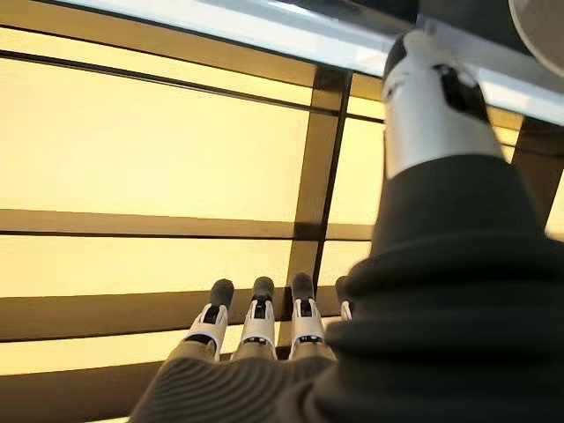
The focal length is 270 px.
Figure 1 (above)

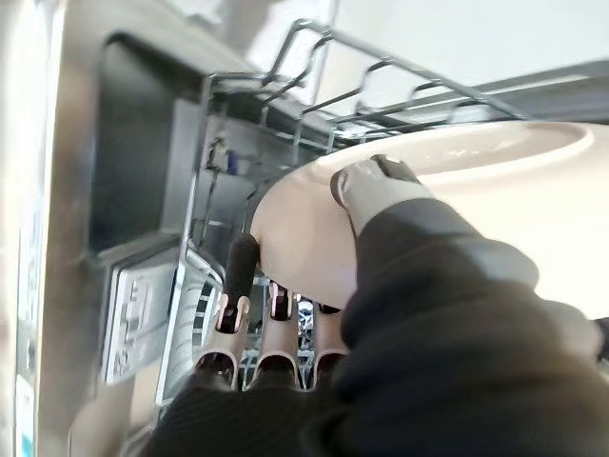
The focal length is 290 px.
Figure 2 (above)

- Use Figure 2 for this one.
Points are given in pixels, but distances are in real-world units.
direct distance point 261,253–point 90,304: 7.5 in
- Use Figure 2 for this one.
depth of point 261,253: 5.1 in
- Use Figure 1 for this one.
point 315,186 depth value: 17.5 in
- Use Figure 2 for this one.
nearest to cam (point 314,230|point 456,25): point 314,230
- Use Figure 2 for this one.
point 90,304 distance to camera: 9.3 in
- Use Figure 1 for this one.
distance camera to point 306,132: 16.7 in
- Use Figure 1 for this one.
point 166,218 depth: 15.7 in
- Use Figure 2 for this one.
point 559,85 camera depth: 9.2 in
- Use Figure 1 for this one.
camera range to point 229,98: 15.0 in
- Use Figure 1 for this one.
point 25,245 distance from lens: 14.3 in
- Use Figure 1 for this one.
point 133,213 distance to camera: 15.1 in
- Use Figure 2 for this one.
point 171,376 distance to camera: 11.6 in
